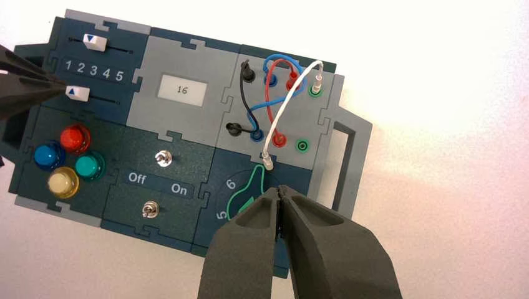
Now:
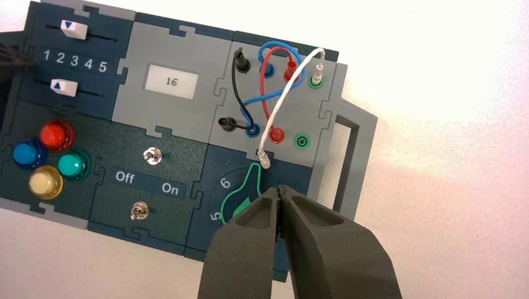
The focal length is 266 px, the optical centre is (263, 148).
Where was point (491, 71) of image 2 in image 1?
[479, 83]
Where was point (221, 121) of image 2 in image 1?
[228, 125]
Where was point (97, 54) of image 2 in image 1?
[114, 64]
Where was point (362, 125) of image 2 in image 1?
[358, 131]
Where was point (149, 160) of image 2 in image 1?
[160, 162]
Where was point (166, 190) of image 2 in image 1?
[175, 190]
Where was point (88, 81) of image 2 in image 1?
[105, 89]
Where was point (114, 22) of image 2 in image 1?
[131, 36]
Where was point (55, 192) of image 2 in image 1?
[71, 191]
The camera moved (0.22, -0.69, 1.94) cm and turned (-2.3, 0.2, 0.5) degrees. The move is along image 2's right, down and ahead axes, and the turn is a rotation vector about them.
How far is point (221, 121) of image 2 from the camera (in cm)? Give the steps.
Same point in image 1: (228, 125)
Lens distortion: small
Without the rotation = (228, 125) rotated by (2.3, -0.2, -0.5) degrees = (227, 114)
Parallax in y = 114 - 121 = -7 px, too small to triangulate
Estimated depth ≈ 22.9 cm
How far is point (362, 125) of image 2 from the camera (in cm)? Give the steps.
Same point in image 1: (358, 131)
Lens distortion: small
Without the rotation = (358, 131) rotated by (2.3, -0.2, -0.5) degrees = (357, 119)
Parallax in y = 119 - 125 = -6 px, too small to triangulate
Estimated depth ≈ 24.7 cm
